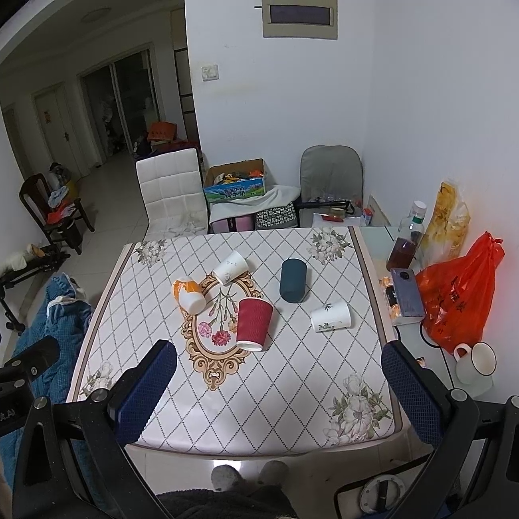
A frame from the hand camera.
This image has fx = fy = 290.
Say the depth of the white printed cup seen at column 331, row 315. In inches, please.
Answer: 28.7in.
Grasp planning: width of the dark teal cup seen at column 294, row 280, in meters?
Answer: 0.071m.
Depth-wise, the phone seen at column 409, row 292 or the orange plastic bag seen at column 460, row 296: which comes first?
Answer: The orange plastic bag.
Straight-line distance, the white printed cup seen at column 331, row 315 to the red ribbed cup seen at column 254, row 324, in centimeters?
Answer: 20.1cm.
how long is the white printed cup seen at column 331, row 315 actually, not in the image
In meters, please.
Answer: 0.108m.
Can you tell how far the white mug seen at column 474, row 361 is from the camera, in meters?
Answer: 0.674m.
